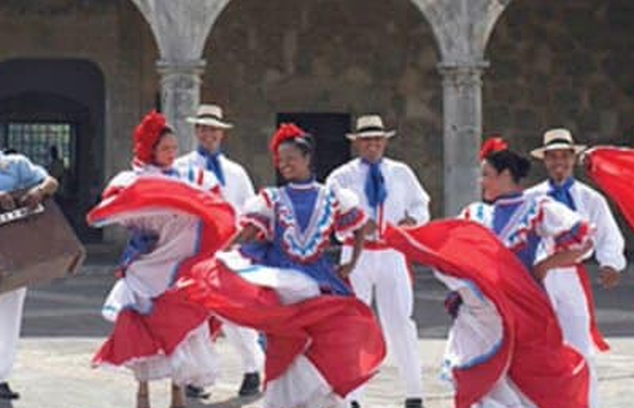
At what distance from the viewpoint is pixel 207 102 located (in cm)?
1967

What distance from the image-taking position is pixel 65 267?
26.5 ft

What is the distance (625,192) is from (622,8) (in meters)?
15.7

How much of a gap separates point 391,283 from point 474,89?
852 centimetres

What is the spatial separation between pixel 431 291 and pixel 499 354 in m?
10.3

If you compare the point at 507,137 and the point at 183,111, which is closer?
the point at 183,111

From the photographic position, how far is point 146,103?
19.5 m

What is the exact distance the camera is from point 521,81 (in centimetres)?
2033

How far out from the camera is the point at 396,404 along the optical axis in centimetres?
821

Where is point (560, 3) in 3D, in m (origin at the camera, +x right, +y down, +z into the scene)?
(3.64, -3.00, 20.34)

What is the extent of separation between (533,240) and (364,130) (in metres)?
2.36

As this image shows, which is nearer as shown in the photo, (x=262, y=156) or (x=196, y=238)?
(x=196, y=238)

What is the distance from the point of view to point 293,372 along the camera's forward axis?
6.64 meters

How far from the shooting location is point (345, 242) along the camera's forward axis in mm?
6875

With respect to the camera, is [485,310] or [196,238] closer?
[485,310]

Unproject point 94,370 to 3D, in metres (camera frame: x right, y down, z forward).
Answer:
(-1.53, 1.14, 9.31)

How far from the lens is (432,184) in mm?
20155

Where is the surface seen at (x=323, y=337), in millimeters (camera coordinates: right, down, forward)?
(28, 647, 6664)

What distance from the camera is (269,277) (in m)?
6.62

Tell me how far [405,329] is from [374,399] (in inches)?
20.8

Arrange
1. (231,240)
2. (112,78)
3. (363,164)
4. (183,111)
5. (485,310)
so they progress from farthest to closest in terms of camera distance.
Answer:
(112,78)
(183,111)
(363,164)
(231,240)
(485,310)

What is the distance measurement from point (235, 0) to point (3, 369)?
12.3 metres

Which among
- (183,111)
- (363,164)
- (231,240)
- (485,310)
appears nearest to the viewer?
(485,310)
